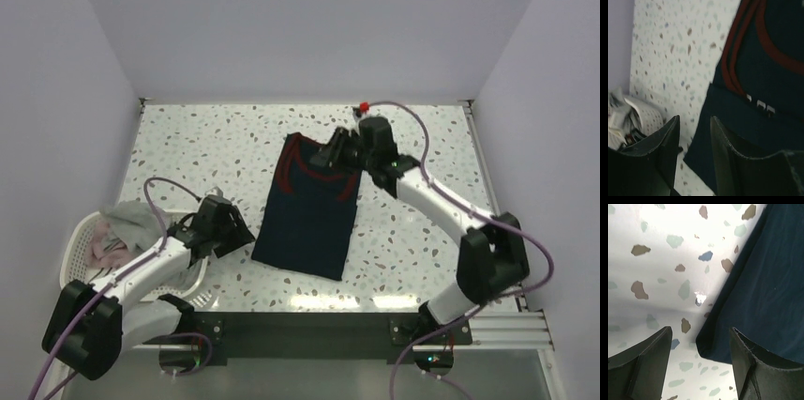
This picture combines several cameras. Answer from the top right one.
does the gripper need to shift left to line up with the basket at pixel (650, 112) Yep.
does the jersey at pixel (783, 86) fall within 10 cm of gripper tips Nope.
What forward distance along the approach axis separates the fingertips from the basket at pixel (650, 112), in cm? About 20 cm.
